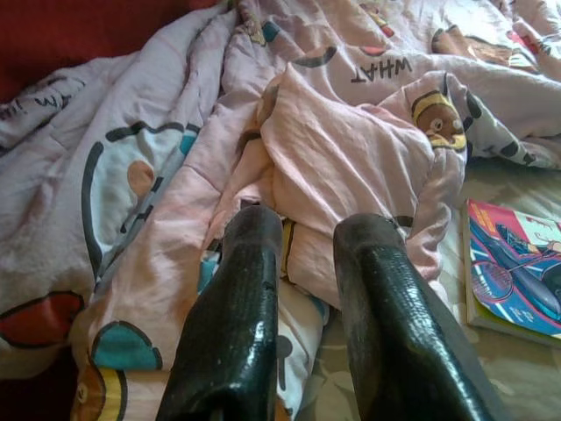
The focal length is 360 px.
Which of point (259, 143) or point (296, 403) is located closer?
point (296, 403)

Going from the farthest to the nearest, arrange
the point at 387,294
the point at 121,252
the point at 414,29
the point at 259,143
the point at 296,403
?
the point at 414,29 → the point at 259,143 → the point at 121,252 → the point at 296,403 → the point at 387,294

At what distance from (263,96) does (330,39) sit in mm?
238

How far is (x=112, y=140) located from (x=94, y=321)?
0.157m

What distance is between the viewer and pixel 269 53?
0.546m

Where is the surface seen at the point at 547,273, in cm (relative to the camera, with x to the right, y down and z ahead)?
(25.6, 5.7, 34.3)

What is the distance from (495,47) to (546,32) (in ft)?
0.388

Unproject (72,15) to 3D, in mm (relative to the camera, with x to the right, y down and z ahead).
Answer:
(-207, -196, 348)

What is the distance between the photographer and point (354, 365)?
3.01 inches

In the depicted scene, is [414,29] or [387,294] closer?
[387,294]

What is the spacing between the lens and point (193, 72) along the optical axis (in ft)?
1.407

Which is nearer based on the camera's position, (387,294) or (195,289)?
(387,294)

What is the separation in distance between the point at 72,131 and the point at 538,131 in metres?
0.508

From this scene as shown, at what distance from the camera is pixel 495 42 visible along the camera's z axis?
24.97 inches

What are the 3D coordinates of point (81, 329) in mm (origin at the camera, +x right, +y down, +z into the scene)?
(-161, 93, 286)

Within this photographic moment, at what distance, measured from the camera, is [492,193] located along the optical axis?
41.8cm

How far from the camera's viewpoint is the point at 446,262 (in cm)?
35.4

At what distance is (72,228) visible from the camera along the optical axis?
28.0cm

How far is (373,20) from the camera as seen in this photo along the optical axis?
64.6 centimetres

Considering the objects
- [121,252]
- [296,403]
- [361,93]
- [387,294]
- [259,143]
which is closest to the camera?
[387,294]

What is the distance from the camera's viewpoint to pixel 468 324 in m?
0.315

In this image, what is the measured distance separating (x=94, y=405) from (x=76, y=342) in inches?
2.51

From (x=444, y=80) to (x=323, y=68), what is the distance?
0.426ft
